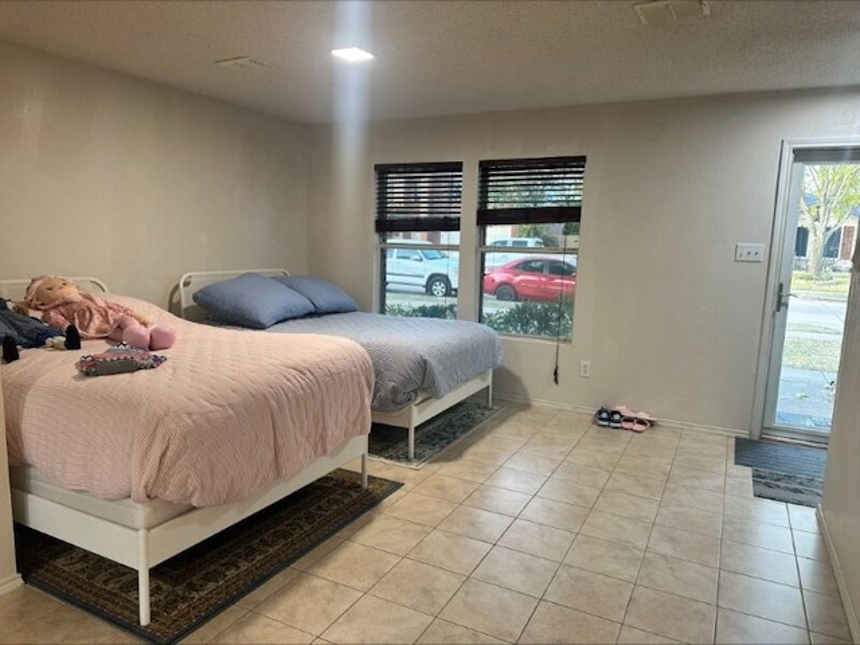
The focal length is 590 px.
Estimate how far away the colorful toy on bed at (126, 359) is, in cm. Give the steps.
Edge pixels: (76, 367), (165, 356)
Actual size ≈ 33.3 cm
Size in pixels = √((165 − 76)² + (367 − 356)²) = 90 px
Distance = focal length × actual size ÷ size in pixels = 590 × 33.3 ÷ 90 = 218.3 cm
